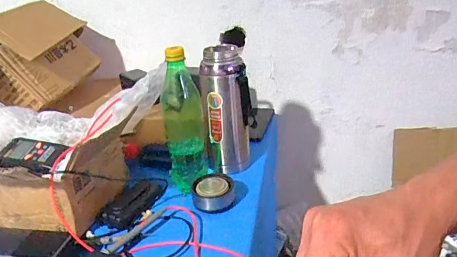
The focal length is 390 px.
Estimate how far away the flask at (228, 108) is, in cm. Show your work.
Opposite edges: (220, 33), (236, 173)
True size ≈ 25.1 cm
Apparent size = √((236 − 220)² + (173 − 33)²) = 141 px
Depth = focal length × true size ÷ apparent size = 390 × 25.1 ÷ 141 = 69.4 cm
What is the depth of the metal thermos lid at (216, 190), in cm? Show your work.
Opposite edges: (191, 193), (235, 193)
True size ≈ 6.8 cm
Apparent size = 235 − 191 = 44 px
Depth = focal length × true size ÷ apparent size = 390 × 6.8 ÷ 44 = 60.3 cm
